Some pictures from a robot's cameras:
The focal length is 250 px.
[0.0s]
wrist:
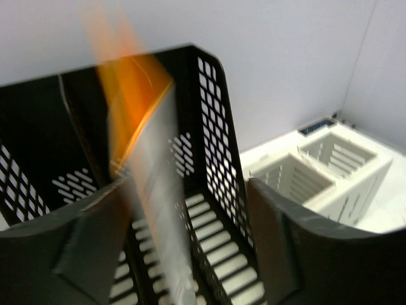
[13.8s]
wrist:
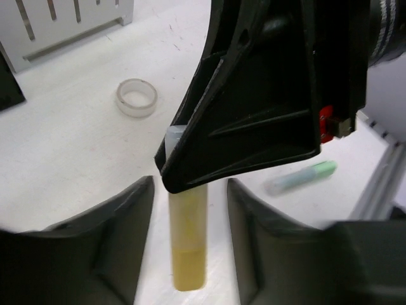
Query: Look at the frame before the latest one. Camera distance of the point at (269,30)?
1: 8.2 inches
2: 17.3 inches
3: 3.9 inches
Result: 2
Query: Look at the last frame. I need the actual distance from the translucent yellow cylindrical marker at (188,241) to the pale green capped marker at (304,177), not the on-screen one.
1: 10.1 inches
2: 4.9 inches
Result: 1
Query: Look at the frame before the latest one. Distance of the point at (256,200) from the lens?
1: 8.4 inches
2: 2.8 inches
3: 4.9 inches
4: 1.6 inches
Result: 3
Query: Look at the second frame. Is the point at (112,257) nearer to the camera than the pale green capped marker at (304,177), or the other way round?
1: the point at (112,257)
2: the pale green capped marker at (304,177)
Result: 1
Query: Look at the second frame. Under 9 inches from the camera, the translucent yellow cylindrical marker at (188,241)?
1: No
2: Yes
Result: 2
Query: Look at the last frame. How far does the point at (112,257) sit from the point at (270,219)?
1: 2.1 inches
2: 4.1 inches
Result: 1
